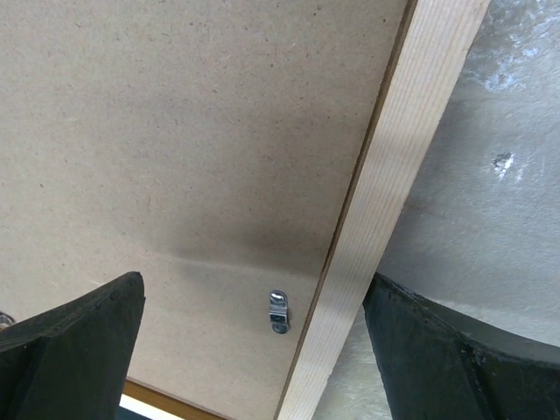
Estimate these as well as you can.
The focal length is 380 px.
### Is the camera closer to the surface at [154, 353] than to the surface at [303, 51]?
no

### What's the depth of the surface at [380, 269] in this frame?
approx. 151 millimeters

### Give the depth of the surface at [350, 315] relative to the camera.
approx. 148 millimeters

